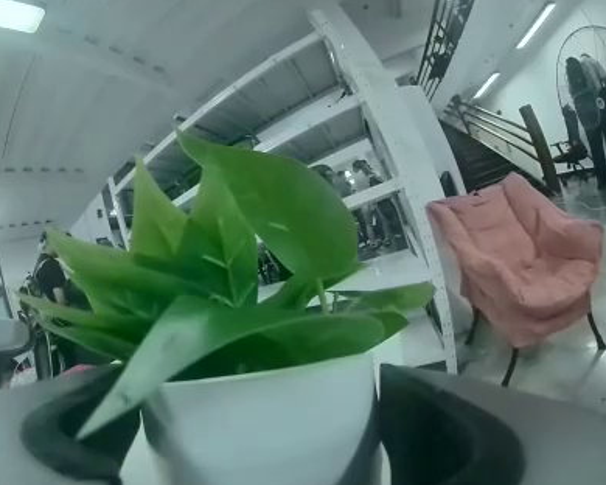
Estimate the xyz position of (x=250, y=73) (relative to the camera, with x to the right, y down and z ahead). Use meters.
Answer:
(-0.244, -0.923, 1.099)

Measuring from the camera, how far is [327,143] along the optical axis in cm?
144.5

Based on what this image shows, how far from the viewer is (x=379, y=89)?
4.378 feet

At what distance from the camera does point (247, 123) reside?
1.586 meters

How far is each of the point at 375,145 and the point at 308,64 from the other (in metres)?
0.636

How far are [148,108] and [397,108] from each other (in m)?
2.408

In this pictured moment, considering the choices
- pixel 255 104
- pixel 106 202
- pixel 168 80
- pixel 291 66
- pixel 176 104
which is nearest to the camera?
pixel 291 66

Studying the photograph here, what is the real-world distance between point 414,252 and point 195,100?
2.639 meters

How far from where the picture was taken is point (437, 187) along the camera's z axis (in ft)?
4.340

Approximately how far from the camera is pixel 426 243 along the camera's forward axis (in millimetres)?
990

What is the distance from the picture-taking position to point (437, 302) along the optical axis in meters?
1.005

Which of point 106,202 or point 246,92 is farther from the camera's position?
point 106,202

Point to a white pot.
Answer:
[260,481]

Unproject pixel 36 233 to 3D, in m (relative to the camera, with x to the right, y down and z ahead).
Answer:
(-4.883, -0.213, 2.622)

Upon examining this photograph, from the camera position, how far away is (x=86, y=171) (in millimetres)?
2273

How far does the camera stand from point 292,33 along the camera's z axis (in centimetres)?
191.1

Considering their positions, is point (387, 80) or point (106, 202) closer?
point (387, 80)

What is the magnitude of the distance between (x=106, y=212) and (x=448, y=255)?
5.989 meters
